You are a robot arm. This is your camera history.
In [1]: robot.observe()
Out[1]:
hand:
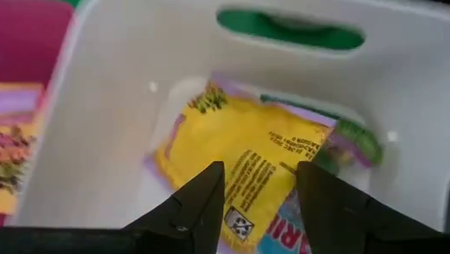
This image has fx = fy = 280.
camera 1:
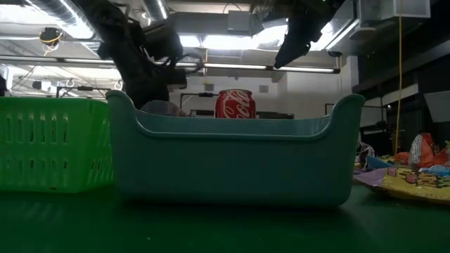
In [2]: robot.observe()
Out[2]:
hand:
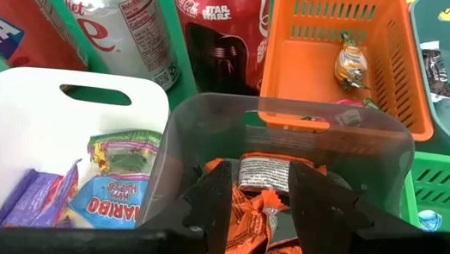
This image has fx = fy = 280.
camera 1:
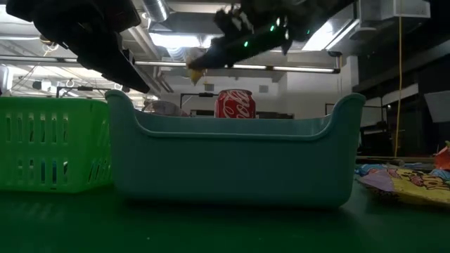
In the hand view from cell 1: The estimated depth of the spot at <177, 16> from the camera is 0.10 metres.
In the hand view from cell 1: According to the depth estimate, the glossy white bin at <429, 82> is 0.10 metres from the camera.
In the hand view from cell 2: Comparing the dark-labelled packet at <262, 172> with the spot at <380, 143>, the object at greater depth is the dark-labelled packet at <262, 172>.
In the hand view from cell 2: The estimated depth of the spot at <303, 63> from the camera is 0.28 metres.
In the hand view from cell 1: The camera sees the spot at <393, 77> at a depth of 0.10 metres.
